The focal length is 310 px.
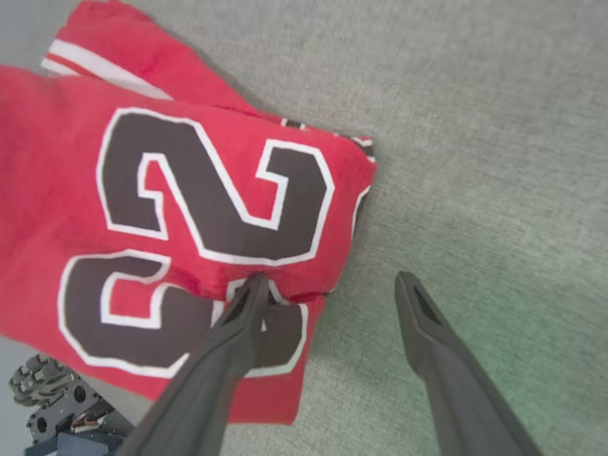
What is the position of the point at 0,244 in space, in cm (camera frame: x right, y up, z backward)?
(-10.2, -0.6, -10.8)

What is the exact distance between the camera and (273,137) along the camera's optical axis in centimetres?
9.8

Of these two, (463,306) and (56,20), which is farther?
(56,20)

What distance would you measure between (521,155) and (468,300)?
0.06m

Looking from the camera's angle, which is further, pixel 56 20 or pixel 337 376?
pixel 56 20

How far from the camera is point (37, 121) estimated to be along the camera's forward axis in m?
0.12

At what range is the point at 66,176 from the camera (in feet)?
0.36

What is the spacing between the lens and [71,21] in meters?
0.16

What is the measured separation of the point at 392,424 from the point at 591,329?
0.266 feet

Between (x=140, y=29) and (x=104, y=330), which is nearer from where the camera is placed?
(x=104, y=330)

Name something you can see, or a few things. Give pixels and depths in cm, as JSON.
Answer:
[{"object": "garment", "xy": [27, 190], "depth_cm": 11.1}]

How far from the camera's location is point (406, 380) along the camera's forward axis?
0.398 feet

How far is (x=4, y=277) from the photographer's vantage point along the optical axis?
0.11 metres

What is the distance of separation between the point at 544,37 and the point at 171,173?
0.474ft

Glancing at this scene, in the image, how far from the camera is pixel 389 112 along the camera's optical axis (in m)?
0.13

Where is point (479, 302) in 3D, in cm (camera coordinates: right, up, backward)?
(6.6, -2.8, -11.2)

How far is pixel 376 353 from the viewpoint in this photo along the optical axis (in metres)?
0.13

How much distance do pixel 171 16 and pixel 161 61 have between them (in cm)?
4.0
